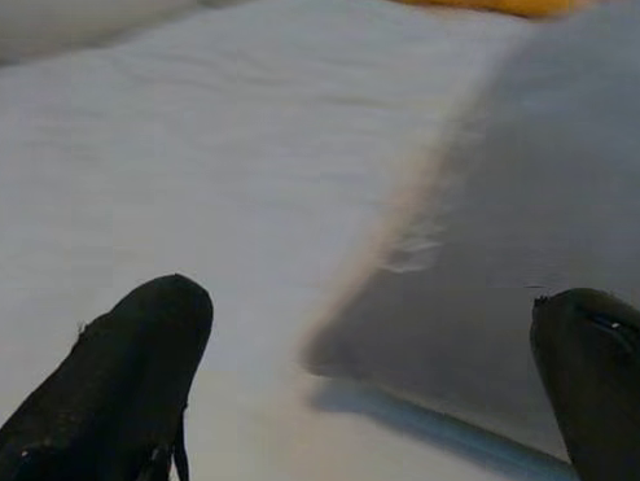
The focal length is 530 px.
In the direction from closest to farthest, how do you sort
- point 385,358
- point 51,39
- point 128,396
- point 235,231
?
point 128,396 → point 385,358 → point 235,231 → point 51,39

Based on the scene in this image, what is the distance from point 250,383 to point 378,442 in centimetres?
8.4

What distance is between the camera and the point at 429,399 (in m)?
0.229

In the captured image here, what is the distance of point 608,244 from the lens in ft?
0.779

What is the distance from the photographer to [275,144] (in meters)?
0.552

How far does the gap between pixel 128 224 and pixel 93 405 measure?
0.429 m

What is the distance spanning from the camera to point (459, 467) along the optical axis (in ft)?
0.834

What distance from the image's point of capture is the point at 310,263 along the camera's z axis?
0.393 m

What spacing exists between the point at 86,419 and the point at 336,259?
335mm

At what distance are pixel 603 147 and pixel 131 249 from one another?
347mm

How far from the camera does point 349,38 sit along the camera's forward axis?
2.654ft

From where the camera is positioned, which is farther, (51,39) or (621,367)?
(51,39)

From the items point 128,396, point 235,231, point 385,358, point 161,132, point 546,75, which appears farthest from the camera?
point 161,132

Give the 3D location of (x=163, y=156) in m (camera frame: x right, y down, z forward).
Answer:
(-0.163, -0.087, 0.558)

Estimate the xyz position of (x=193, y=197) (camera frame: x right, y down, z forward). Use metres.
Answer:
(-0.116, -0.039, 0.488)

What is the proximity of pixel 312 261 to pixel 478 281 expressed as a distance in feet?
0.563

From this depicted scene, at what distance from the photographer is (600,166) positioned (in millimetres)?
276

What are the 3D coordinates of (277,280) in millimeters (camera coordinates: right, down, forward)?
(-30, 29, 382)

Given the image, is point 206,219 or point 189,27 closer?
point 206,219

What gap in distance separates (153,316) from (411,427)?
0.736 feet

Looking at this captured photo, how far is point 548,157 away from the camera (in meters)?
0.291

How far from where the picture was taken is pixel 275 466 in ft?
0.880

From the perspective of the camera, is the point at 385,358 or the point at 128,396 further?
the point at 385,358
